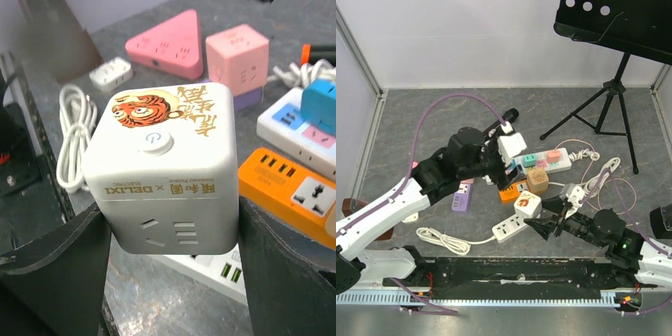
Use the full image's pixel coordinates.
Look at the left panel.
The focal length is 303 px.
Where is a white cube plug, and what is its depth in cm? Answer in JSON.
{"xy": [161, 167], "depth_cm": 10.1}
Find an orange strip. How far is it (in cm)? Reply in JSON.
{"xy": [295, 189], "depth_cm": 29.7}
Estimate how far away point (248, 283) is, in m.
0.123
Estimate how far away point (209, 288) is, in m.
0.283
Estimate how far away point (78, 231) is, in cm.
9.8
